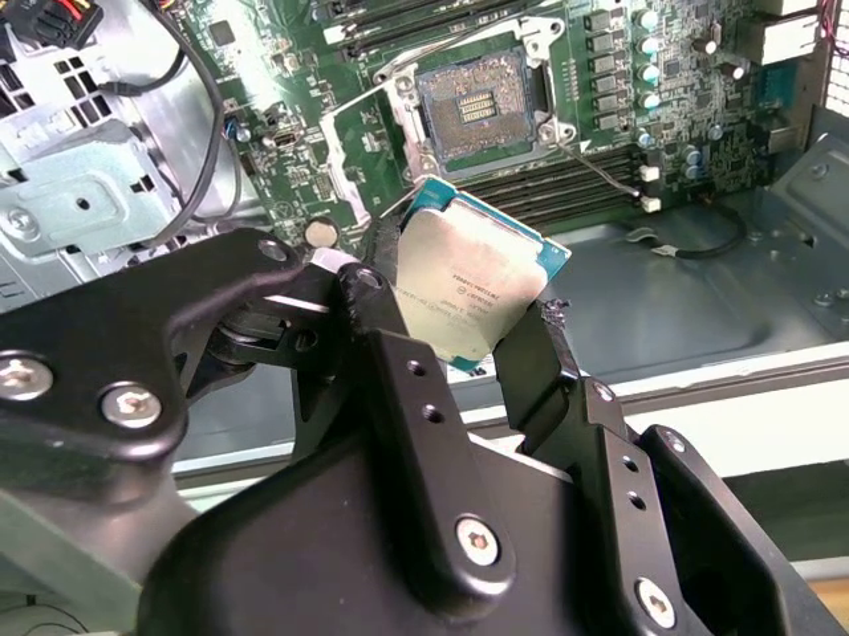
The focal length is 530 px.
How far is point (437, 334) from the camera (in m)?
0.154
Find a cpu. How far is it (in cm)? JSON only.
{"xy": [471, 284], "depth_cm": 14.4}
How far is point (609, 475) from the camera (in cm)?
8.7
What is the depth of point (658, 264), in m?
0.293
